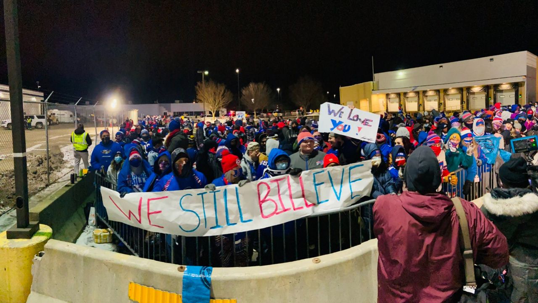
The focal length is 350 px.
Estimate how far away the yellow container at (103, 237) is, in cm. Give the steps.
Edge pixels: (92, 235), (112, 235)
True size ≈ 35.4 cm
Apparent size = 112 - 92 = 20 px
Distance from the camera = focal length × true size / apparent size = 350 × 35.4 / 20 = 619.5 cm
